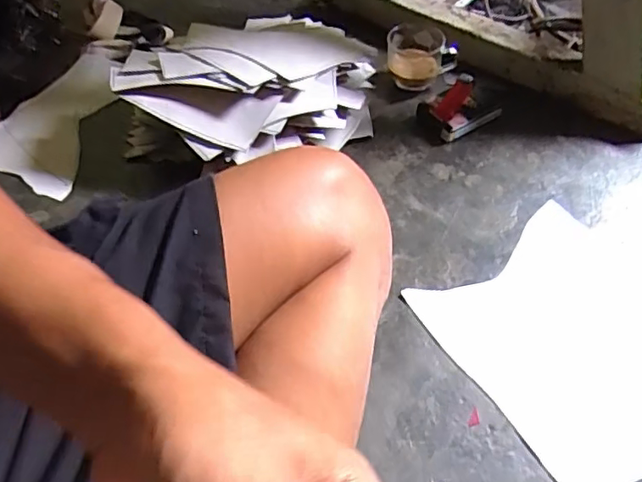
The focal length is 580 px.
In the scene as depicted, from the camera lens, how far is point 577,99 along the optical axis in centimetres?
71.7

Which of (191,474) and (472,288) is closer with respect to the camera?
(191,474)

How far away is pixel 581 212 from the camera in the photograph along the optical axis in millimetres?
636

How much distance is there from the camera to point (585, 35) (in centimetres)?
67.5

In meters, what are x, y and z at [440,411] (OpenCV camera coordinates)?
(0.102, 0.146, 0.493)

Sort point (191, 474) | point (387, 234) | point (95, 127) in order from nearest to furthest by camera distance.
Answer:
point (191, 474) < point (387, 234) < point (95, 127)

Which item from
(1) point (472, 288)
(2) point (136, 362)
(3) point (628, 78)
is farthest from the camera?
(3) point (628, 78)

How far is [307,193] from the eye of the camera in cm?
41.7

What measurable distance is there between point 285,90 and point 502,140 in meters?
0.28

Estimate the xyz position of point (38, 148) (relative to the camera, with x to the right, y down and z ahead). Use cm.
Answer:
(-33.2, -11.0, 71.3)

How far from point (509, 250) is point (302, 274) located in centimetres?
28.1

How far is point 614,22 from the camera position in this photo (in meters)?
0.64

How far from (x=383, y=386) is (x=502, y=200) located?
26.1cm

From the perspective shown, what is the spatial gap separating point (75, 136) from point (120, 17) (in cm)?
23.9

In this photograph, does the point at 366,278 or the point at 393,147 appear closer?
the point at 366,278

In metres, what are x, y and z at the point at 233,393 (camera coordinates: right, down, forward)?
(-0.031, 0.054, 0.211)

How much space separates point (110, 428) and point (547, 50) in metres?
0.70

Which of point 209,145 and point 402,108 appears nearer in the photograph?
point 209,145

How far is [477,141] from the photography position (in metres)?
0.70

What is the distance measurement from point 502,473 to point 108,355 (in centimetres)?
35.9

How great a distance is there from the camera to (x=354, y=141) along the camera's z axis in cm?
70.2

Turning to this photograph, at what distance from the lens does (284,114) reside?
618mm

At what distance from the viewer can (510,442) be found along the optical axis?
0.47 metres
